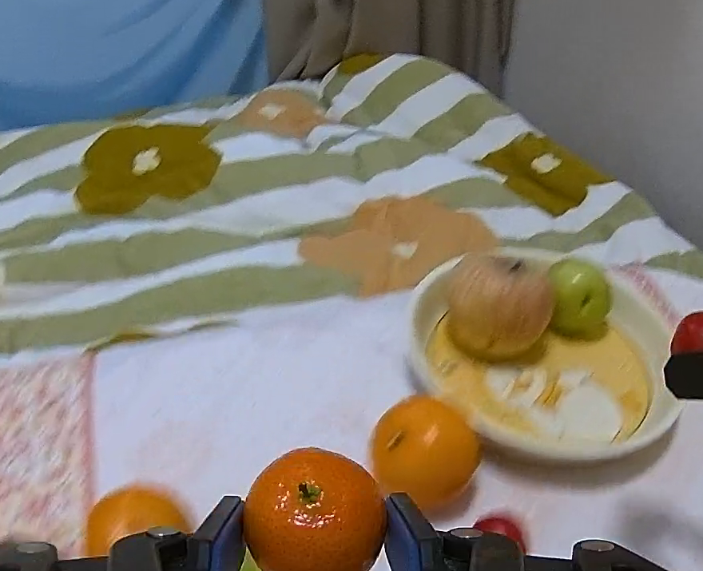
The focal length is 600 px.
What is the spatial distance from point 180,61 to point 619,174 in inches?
43.28

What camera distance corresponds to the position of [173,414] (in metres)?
0.363

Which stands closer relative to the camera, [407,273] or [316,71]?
[407,273]

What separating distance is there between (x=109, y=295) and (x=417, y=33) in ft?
3.341

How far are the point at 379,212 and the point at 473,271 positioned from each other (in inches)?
20.71

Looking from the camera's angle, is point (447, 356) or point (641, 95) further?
point (641, 95)

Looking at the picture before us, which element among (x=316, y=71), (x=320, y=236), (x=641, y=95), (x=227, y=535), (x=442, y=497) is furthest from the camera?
(x=316, y=71)

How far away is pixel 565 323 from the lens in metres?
0.411

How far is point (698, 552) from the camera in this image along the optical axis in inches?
11.13

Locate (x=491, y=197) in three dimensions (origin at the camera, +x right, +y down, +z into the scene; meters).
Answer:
(0.219, -0.141, 0.917)

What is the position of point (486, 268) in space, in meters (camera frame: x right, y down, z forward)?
(0.087, -0.012, 0.377)

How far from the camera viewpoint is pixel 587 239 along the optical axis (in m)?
0.840

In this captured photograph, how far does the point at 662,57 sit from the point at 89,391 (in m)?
1.158

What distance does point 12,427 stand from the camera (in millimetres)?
349

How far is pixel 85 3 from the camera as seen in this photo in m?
1.248

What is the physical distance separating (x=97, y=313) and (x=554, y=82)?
117.8cm

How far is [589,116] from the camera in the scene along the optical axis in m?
1.279

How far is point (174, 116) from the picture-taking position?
1214 millimetres

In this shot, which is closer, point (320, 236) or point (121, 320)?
point (121, 320)

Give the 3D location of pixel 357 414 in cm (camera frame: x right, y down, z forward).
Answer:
(0.4, 8.0, 36.7)

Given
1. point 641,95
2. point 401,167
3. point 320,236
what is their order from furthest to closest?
1. point 641,95
2. point 401,167
3. point 320,236

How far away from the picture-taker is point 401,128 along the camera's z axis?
1.172m

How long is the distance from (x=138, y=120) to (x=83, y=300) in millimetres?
460
